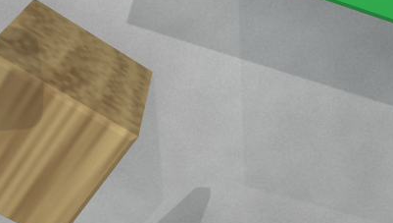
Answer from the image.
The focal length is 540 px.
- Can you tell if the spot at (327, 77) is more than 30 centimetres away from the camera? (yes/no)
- no
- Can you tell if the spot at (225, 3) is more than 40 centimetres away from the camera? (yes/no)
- no
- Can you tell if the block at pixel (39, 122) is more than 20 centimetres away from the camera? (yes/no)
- no
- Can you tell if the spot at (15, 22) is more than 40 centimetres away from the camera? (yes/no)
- no
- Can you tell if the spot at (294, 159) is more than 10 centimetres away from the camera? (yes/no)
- yes
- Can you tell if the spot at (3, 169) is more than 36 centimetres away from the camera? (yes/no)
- no
